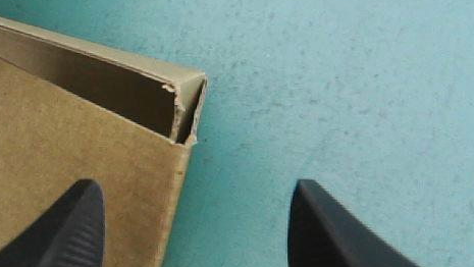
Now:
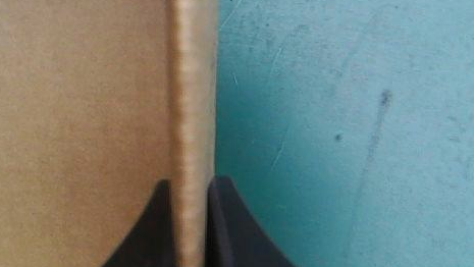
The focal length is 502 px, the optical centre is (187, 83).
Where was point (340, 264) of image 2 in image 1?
out of view
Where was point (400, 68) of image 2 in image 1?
[346, 202]
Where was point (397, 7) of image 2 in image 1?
[347, 133]
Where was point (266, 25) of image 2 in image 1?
[204, 141]
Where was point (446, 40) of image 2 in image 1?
[396, 175]
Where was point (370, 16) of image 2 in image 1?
[318, 141]
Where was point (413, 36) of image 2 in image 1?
[362, 167]
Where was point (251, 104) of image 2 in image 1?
[183, 232]
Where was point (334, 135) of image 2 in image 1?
out of view
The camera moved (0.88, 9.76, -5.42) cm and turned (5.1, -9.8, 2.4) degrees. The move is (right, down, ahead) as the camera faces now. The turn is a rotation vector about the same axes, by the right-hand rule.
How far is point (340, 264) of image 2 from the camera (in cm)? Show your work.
Same point in image 1: out of view, so can't triangulate
Depth by eye: about 30.7 cm
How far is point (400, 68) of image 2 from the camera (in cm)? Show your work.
Same point in image 1: (346, 202)
Lens distortion: small
Corrected for the turn = (346, 202) rotated by (-5.1, 9.8, -2.4) degrees = (459, 252)
Disparity in y = 252 - 68 = 184 px
Pixels from centre = 252 - 83 = 169 px
Depth = (focal length * move down - pixels from centre * move ahead) / disparity = (502 * 9.76 - 169 * (-5.42)) / 184 = (4899.52 - (-915.98)) / 184 = 5815.5 / 184 = 31.6 cm
